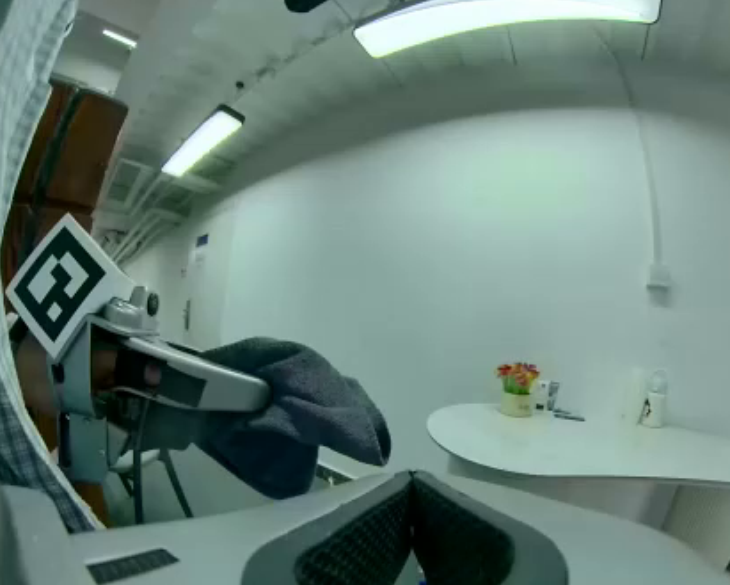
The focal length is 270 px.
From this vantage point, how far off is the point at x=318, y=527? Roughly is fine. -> 0.06 m from the camera.
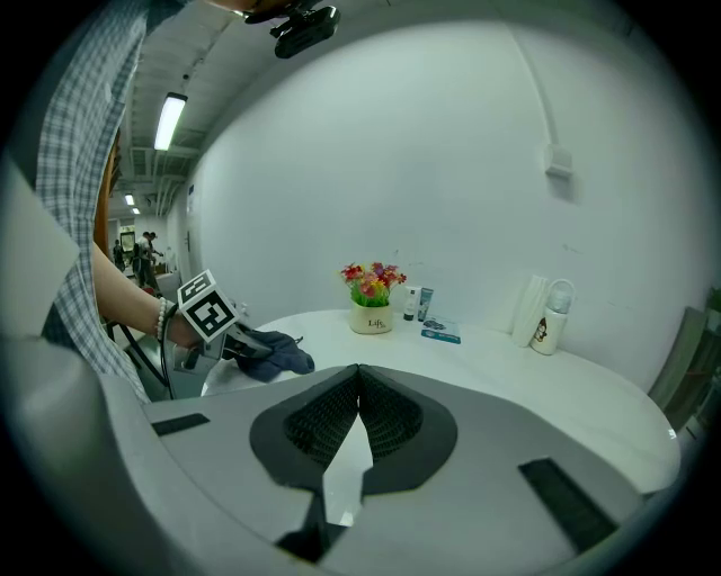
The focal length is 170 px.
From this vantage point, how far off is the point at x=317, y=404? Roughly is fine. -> 0.07 m from the camera.
